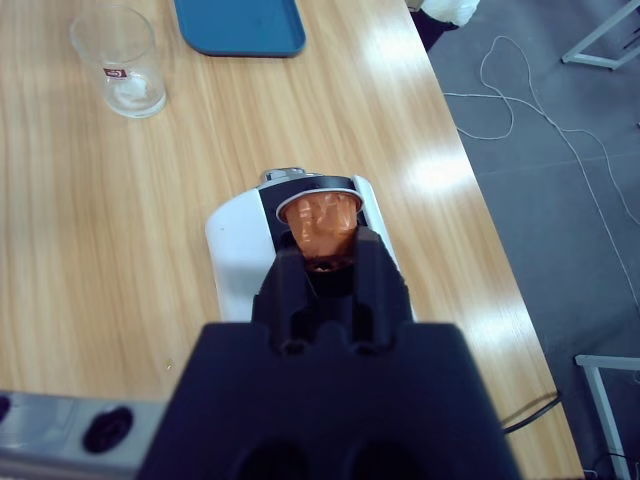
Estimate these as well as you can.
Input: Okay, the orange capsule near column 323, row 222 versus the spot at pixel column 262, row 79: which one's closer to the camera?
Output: orange capsule near column 323, row 222
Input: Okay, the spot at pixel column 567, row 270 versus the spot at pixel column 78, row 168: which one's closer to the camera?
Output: spot at pixel column 78, row 168
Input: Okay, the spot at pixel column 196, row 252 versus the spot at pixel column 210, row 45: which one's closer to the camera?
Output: spot at pixel column 196, row 252
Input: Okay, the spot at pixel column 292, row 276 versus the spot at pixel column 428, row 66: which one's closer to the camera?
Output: spot at pixel column 292, row 276
